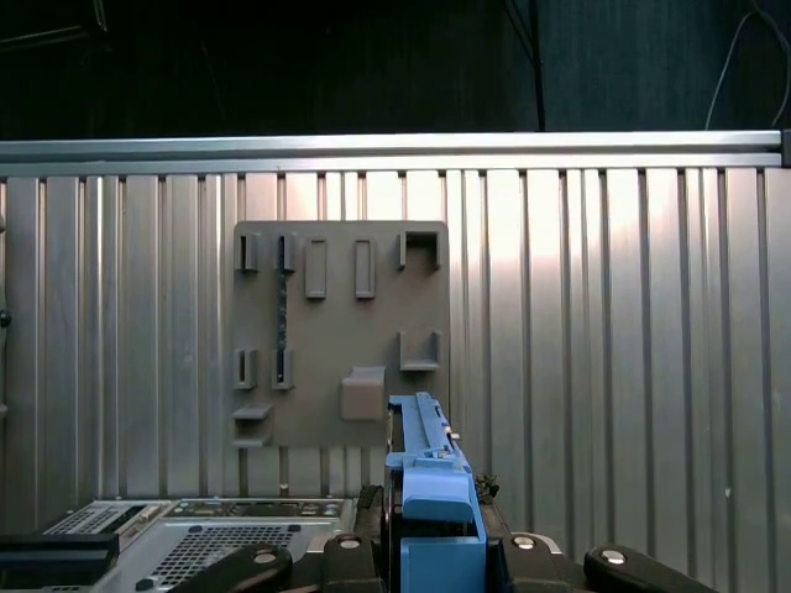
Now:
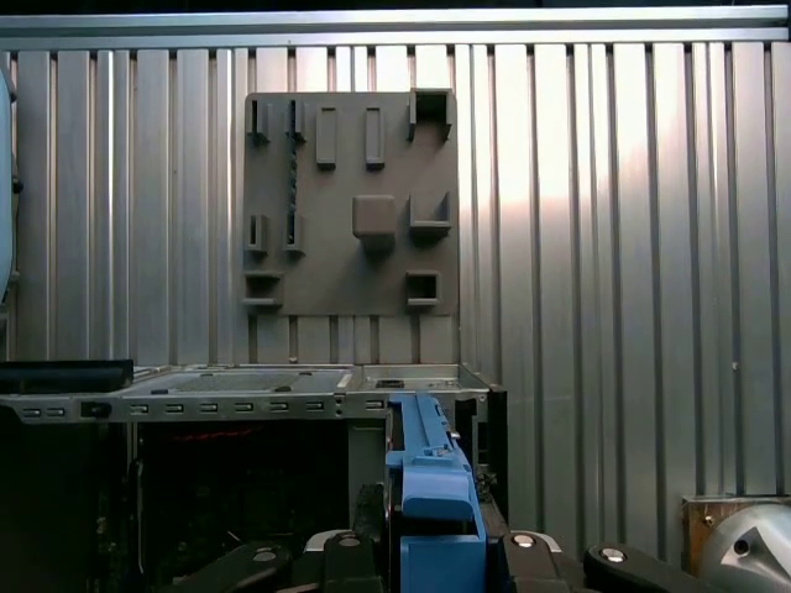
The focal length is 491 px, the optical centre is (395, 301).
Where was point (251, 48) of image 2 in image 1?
[240, 174]
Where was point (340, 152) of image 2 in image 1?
[330, 284]
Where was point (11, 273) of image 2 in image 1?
[1, 409]
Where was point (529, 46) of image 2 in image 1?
[521, 171]
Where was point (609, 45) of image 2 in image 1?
[602, 170]
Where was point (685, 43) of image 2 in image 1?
[678, 169]
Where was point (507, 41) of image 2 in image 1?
[499, 166]
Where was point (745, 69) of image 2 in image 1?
[738, 194]
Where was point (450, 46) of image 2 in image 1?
[441, 171]
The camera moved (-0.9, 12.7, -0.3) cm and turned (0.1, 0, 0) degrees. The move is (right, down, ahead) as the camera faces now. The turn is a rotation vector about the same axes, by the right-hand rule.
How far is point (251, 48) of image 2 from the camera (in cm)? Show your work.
Match in image 1: (240, 174)
Lens distortion: small
With the camera's turn undone = (240, 174) rotated by (-0.1, 0, 0) degrees = (240, 175)
Shift in y = 175 - 48 = 127 px
Pixels from centre = 175 - 301 = -126 px
Depth = (focal length · move down - pixels from centre · move ahead) / shift = (491 · 12.7 - (-126) · (-0.3)) / 127 = (6235.7 - 37.8) / 127 = 6197.9 / 127 = 48.8 cm
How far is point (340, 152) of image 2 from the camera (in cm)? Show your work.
Match in image 1: (330, 284)
Lens distortion: small
With the camera's turn undone = (330, 284) rotated by (-0.1, 0, 0) degrees = (330, 285)
Shift in y = 285 - 152 = 133 px
Pixels from centre = 285 - 301 = -16 px
Depth = (focal length · move down - pixels from centre · move ahead) / shift = (491 · 12.7 - (-16) · (-0.3)) / 133 = (6235.7 - 4.8) / 133 = 6230.9 / 133 = 46.8 cm
